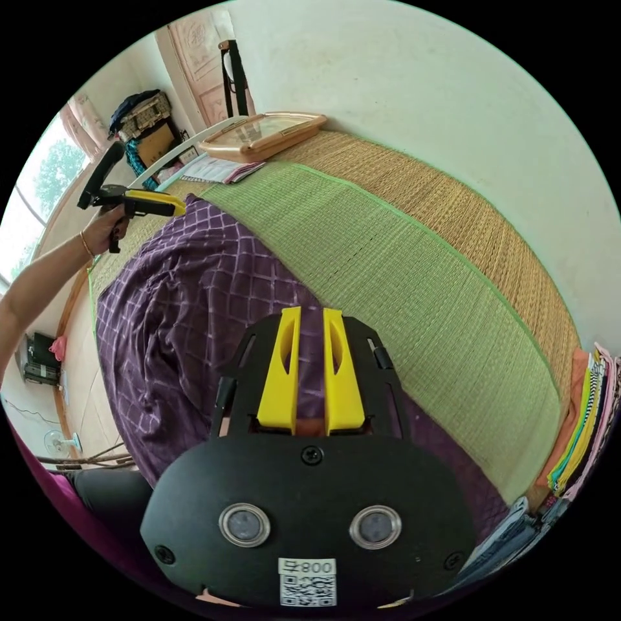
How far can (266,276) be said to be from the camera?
0.826 feet

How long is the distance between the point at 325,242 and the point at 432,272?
0.170 m

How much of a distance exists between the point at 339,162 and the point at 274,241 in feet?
0.897

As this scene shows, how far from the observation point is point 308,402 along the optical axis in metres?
0.190

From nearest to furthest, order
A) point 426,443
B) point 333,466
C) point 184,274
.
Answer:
point 333,466, point 426,443, point 184,274

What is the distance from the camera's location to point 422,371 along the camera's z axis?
20.2 centimetres

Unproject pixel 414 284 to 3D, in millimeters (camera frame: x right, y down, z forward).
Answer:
(145, -46, 235)

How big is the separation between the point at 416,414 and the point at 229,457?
220mm

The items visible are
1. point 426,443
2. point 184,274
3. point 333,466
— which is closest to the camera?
point 333,466

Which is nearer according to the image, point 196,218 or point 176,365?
point 176,365

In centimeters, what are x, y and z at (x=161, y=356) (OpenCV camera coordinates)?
(-21.9, 5.8, 20.5)

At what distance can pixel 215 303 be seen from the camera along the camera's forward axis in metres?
0.239

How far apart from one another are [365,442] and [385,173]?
0.459m

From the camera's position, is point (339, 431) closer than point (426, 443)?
Yes

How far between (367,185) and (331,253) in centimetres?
18.9

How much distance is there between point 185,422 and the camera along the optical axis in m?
0.191

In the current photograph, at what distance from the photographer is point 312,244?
0.269 meters

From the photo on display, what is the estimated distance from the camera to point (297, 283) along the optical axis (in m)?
0.245

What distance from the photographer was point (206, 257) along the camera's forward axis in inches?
10.57

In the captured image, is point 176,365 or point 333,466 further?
point 176,365

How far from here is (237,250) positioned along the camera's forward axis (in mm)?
264

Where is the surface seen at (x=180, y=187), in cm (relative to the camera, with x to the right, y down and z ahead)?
(-41.5, -39.9, 39.1)

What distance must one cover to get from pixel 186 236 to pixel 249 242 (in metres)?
0.149
